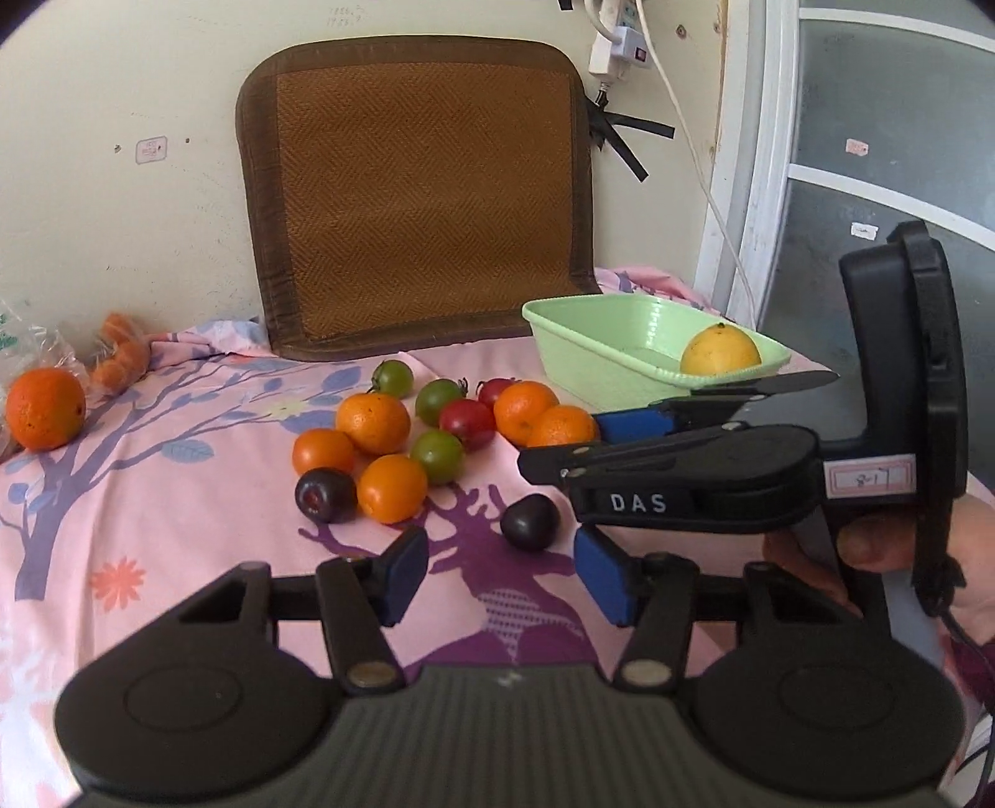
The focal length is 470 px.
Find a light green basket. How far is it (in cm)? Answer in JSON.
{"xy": [596, 347], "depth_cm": 27.8}
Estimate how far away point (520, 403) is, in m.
0.255
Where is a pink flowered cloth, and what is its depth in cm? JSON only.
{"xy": [155, 497], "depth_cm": 19.7}
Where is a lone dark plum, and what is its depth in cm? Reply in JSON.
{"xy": [529, 521], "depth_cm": 19.4}
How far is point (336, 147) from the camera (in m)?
0.365
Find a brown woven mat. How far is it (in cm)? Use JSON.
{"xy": [423, 186], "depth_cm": 42.2}
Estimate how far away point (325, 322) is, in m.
0.434
